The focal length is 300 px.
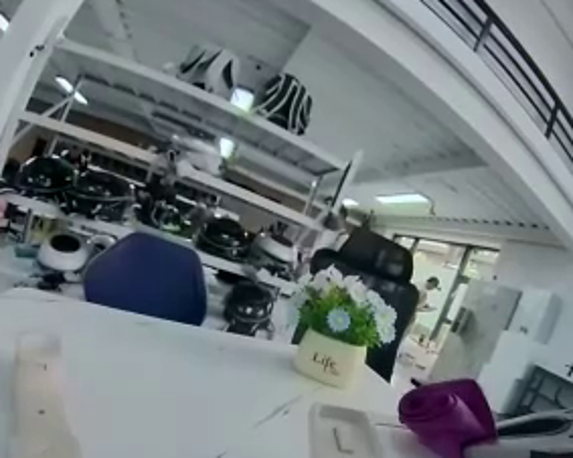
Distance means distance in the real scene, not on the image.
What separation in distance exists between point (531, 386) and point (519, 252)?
190.3cm

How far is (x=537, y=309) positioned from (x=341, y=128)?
127.10 inches

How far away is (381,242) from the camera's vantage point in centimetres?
125.4

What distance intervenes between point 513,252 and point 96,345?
4.66 m

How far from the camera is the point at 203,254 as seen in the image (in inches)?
73.42

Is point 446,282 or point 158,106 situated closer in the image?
point 158,106

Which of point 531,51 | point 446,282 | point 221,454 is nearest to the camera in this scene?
point 221,454

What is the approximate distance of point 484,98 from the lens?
81.81 inches

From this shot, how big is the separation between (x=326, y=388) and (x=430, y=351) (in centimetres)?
449.0

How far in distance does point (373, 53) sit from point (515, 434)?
7.469ft

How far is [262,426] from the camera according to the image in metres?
0.30

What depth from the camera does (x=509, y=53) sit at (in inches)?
92.04

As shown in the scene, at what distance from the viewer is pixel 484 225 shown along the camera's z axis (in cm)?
403.8

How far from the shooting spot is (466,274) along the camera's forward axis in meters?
4.22

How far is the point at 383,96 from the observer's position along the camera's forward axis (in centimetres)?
278.8

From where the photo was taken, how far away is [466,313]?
140.77 inches

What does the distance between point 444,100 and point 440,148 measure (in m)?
1.24

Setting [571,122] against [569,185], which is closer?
[569,185]

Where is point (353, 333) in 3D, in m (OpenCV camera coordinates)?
(0.102, 0.165, 0.463)

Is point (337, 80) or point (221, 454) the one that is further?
point (337, 80)

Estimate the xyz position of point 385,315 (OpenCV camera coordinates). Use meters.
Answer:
(0.151, 0.131, 0.445)

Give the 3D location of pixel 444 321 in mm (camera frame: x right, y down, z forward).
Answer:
(2412, 1366, 4148)

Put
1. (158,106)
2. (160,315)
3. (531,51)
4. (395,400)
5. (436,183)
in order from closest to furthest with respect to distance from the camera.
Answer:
(395,400) < (160,315) < (158,106) < (531,51) < (436,183)
